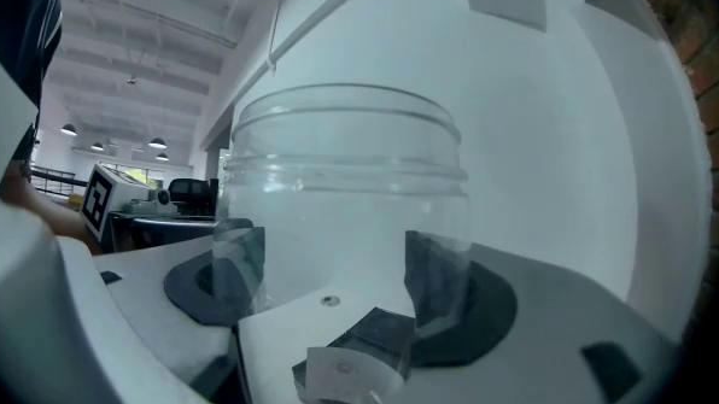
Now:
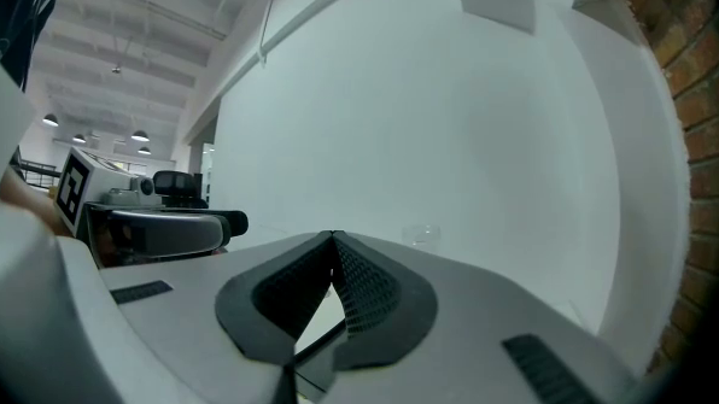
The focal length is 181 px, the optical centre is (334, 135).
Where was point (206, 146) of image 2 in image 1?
[222, 151]
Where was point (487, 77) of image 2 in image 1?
[499, 79]
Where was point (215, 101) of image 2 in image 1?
[228, 109]
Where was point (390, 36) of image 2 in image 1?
[396, 39]
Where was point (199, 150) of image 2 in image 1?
[216, 155]
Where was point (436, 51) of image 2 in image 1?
[444, 53]
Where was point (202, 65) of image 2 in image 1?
[215, 73]
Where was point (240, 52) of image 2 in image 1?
[251, 60]
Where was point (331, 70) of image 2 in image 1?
[338, 76]
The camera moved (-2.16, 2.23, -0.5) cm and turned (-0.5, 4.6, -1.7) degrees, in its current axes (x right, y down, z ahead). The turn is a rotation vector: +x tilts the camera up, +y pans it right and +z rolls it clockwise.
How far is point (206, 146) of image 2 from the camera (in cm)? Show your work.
Same point in image 1: (222, 151)
Lens distortion: too large to triangulate
Depth by eye: about 449.8 cm
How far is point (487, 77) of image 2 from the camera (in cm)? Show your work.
Same point in image 1: (499, 79)
Lens distortion: too large to triangulate
Depth by eye: about 40.4 cm
